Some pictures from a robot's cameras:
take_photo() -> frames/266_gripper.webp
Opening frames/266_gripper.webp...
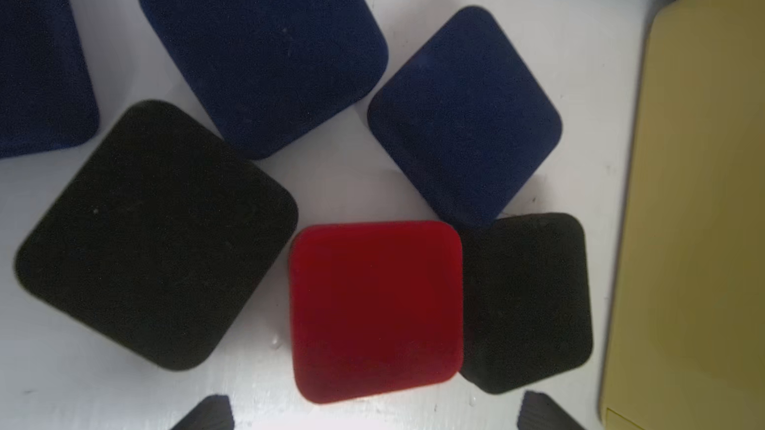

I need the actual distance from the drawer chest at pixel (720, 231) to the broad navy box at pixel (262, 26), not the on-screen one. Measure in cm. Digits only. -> 18.2
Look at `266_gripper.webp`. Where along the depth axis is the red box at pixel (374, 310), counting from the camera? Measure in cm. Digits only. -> 11.5
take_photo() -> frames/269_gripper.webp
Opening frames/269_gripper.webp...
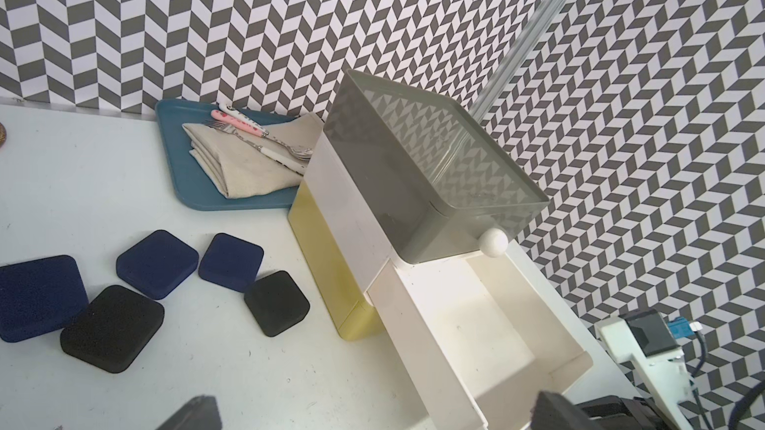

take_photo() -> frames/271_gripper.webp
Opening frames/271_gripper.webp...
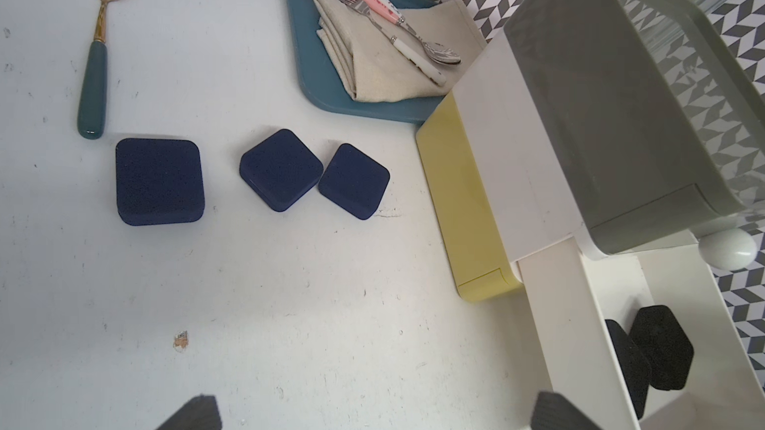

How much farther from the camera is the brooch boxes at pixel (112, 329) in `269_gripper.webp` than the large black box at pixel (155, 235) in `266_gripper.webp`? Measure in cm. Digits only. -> 19.4
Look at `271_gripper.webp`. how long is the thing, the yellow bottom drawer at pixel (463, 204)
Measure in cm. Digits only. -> 18.8
